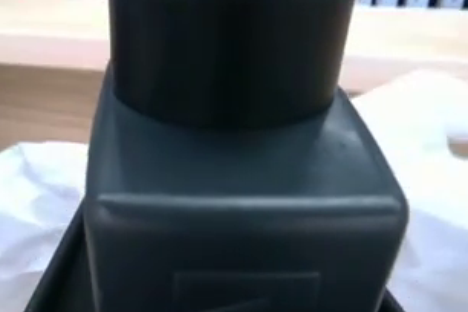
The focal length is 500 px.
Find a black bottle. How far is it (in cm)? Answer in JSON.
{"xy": [245, 204], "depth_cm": 5.5}
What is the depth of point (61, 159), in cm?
19.4
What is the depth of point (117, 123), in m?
0.067
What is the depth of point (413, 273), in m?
0.201
